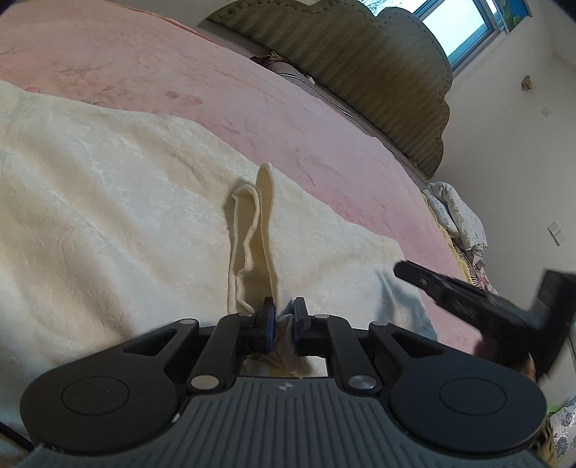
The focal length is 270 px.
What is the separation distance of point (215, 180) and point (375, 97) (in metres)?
1.720

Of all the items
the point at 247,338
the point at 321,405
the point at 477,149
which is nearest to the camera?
the point at 321,405

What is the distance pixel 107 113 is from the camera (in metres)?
0.148

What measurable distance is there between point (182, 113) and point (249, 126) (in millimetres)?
101

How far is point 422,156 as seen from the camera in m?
2.019

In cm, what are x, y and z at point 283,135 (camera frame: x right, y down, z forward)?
(-0.2, -15.7, 36.9)

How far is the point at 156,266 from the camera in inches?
4.81

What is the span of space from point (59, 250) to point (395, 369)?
13.8 centimetres

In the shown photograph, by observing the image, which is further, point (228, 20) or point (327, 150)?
point (228, 20)

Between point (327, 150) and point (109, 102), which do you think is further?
point (327, 150)

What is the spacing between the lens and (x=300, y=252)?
0.171 m

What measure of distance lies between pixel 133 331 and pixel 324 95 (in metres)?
1.466

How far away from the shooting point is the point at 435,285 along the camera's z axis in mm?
231

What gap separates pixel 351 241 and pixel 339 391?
0.179 m

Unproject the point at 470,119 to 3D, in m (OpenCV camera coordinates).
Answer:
(1.632, -1.091, 1.763)

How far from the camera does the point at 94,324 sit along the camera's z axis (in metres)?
0.087

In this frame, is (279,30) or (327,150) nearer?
(327,150)

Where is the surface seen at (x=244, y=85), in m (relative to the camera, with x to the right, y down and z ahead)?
(-0.071, -0.277, 0.409)

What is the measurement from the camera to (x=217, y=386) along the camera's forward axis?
6.1 centimetres

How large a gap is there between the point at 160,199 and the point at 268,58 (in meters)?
1.303

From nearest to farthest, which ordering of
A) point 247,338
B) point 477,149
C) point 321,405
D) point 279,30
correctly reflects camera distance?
point 321,405 < point 247,338 < point 279,30 < point 477,149

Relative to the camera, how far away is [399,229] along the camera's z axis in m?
0.455

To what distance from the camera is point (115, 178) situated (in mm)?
127
